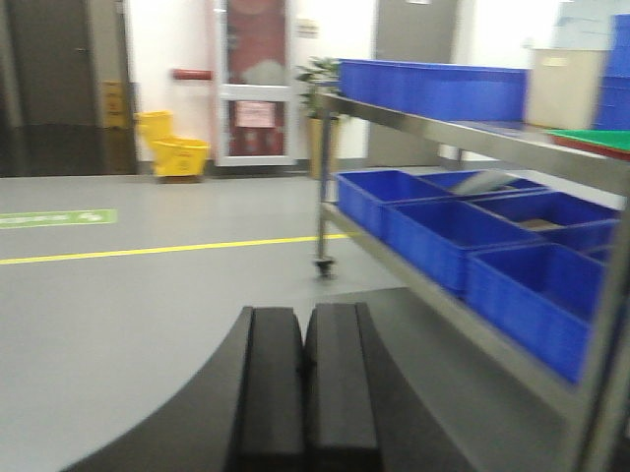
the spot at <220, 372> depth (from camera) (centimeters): 8.9
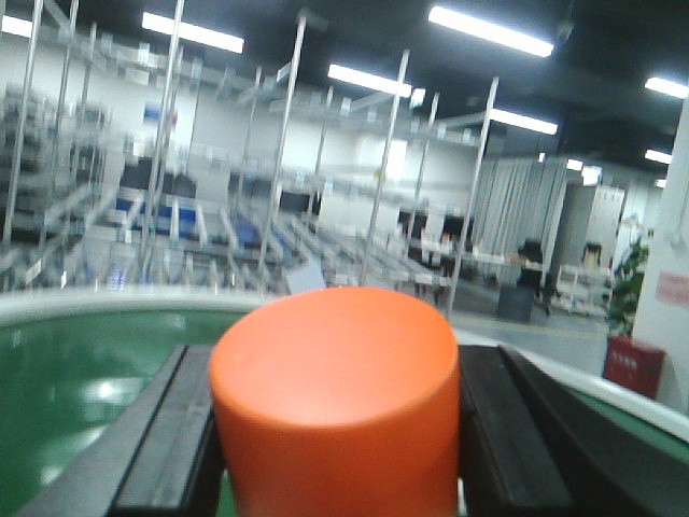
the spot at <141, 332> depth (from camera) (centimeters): 126.2
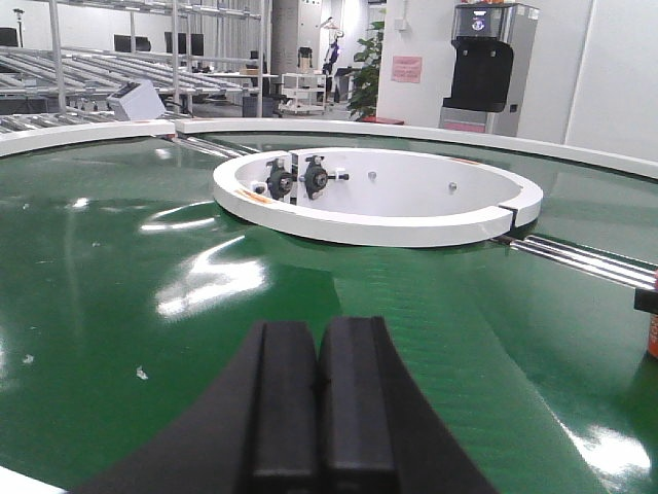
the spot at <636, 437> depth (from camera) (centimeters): 36.2
